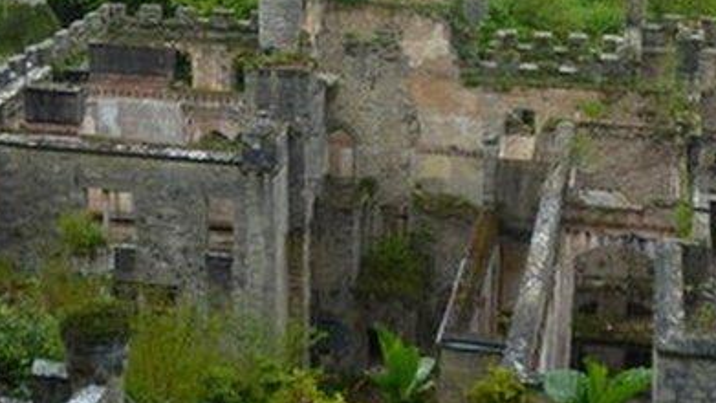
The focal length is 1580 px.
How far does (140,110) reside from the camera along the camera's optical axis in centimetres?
3189

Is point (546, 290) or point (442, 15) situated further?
point (442, 15)

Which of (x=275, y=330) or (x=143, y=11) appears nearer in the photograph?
(x=275, y=330)

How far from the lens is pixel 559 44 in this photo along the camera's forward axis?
120 feet

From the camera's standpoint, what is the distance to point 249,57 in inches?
1304

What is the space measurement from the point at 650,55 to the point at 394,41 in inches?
232

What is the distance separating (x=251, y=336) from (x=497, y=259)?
728cm

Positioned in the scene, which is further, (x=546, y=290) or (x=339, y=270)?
(x=339, y=270)

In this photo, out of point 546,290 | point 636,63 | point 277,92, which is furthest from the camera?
point 636,63

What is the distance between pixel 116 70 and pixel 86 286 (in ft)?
28.8

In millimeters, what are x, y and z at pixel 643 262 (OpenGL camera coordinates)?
(5395, -1157, -29778)

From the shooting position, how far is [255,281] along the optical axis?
91.8ft

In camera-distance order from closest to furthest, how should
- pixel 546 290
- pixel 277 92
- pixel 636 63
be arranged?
1. pixel 546 290
2. pixel 277 92
3. pixel 636 63

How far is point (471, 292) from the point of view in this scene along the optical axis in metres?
30.2

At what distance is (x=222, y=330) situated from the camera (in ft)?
89.5

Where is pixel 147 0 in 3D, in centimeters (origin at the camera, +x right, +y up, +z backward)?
(-816, 777, -6103)

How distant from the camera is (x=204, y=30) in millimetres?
37531

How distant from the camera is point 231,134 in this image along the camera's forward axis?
31.6 metres

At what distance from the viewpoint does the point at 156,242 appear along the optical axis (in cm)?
2780

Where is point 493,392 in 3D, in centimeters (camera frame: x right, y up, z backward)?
(61, -86, -711)

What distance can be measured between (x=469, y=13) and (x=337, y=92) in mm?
3553

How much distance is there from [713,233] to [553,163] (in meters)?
6.06

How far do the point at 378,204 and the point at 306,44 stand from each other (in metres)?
3.88
